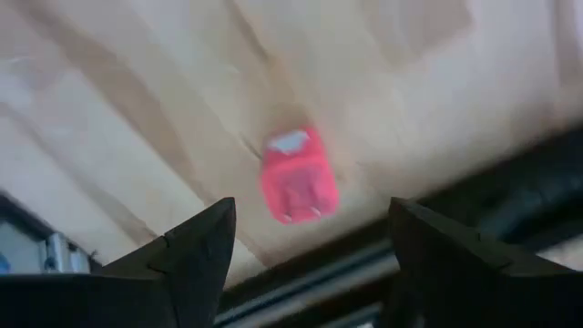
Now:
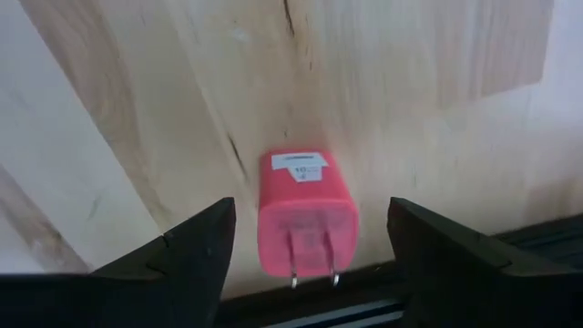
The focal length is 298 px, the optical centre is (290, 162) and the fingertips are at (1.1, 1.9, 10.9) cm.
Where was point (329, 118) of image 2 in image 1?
[306, 104]
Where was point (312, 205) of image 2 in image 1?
[293, 166]
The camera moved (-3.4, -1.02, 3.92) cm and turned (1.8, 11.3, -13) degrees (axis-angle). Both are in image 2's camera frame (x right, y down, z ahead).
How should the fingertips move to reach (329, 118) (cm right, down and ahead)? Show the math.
Match in image 1: (306, 104)
Lens distortion: small
With the camera's turn undone = (306, 104) rotated by (-1.8, -11.3, 13) degrees = (259, 112)
Parallax in x = 259 − 329 = -70 px
Pixels from centre = 259 − 290 = -31 px
Depth = (focal length × move right − pixels from centre × move ahead) / parallax = (298 × (-3.4) − (-31) × 3.92) / (-70) = (-1013.2 − (-121.52)) / (-70) = -891.68 / (-70) = 12.7 cm
Right of the camera = (x − centre x) × depth / focal length = (329 − 290) × 12.7 / 298 = 1.7 cm
Down from the camera = (y − centre y) × depth / focal length = (118 − 162) × 12.7 / 298 = -1.9 cm
From the fingertips = (right, down, depth) − fingertips = (1.7, -1.9, 12.7) − (1.1, 1.9, 10.9) = (0.6, -3.8, 1.8) cm
Between the fingers? no
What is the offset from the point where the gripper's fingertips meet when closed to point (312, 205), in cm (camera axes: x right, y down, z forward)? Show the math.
Match in image 1: (293, 166)
Lens distortion: small
With the camera's turn undone = (293, 166) rotated by (-1.8, -11.3, 13) degrees = (232, 169)
Parallax in x = 232 − 312 = -80 px
Pixels from centre = 232 − 290 = -58 px
Depth = (focal length × move right − pixels from centre × move ahead) / parallax = (298 × (-3.4) − (-58) × 3.92) / (-80) = (-1013.2 − (-227.36)) / (-80) = -785.84 / (-80) = 9.8 cm
Right of the camera = (x − centre x) × depth / focal length = (312 − 290) × 9.8 / 298 = 0.7 cm
Down from the camera = (y − centre y) × depth / focal length = (205 − 162) × 9.8 / 298 = 1.4 cm
From the fingertips = (right, down, depth) − fingertips = (0.7, 1.4, 9.8) − (1.1, 1.9, 10.9) = (-0.4, -0.5, -1.1) cm
Between the fingers? yes
